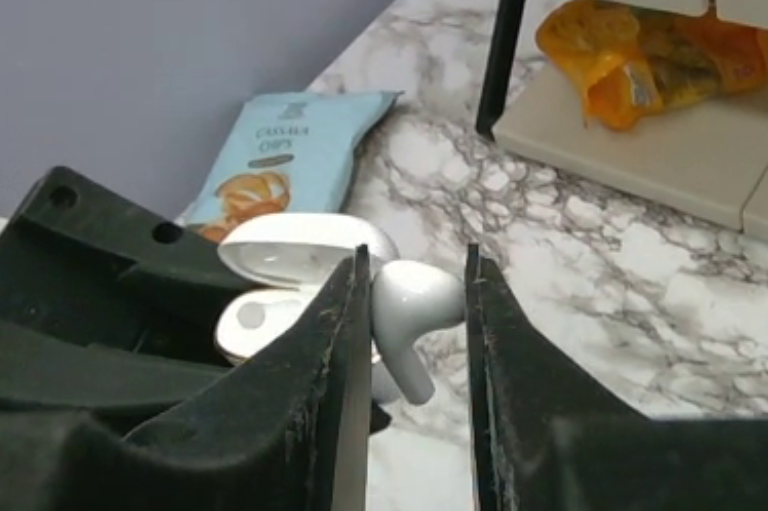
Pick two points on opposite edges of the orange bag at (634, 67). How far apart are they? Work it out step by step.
Actual size: about 17.5 cm
Endpoints: (548, 57), (763, 82)
Size in pixels = sqrt((763 - 548)^2 + (82 - 57)^2) = 216 px
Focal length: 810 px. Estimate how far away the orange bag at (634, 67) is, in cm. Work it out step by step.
Distance from the camera = focal length * actual size / size in pixels = 810 * 17.5 / 216 = 65.6 cm
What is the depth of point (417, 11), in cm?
91.3
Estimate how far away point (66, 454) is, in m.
0.033
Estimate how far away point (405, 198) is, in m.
0.734
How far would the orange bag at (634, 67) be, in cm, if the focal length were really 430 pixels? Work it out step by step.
Distance from the camera = focal length * actual size / size in pixels = 430 * 17.5 / 216 = 34.8 cm
